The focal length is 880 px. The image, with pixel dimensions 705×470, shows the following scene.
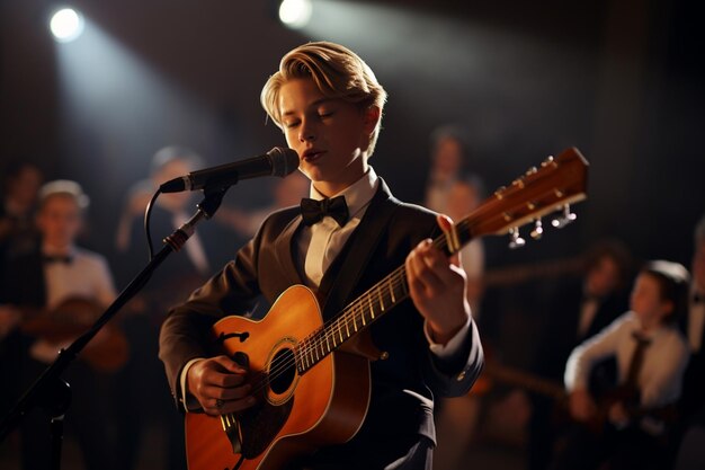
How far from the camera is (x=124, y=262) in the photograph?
19.5ft

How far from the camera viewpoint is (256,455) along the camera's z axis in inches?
86.4

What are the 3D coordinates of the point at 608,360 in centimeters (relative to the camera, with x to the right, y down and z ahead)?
(141, 69, 482)

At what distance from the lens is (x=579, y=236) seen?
730 centimetres

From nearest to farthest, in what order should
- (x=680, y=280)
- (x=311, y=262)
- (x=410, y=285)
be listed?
(x=410, y=285) < (x=311, y=262) < (x=680, y=280)

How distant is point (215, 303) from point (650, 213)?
5132 millimetres

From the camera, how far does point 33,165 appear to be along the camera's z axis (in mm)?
6172

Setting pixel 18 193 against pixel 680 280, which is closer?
pixel 680 280

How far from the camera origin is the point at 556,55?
24.7 ft

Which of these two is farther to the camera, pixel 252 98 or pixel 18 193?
pixel 252 98

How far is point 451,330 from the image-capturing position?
6.33ft

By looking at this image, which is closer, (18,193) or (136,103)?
(18,193)

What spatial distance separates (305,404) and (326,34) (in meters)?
4.48

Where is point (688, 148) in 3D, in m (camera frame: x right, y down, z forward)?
(2.61, -0.67, 6.82)

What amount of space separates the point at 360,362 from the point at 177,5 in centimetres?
626

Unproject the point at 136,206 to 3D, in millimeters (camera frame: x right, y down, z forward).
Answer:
(-1482, -193, 6031)

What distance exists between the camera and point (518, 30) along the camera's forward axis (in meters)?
7.57

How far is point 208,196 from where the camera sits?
7.27 feet

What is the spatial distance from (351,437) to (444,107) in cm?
603

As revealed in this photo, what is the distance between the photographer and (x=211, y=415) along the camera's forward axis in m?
2.41

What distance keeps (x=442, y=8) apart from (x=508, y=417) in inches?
140

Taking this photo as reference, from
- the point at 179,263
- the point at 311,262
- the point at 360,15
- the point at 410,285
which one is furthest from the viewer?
the point at 360,15

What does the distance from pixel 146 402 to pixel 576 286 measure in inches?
119
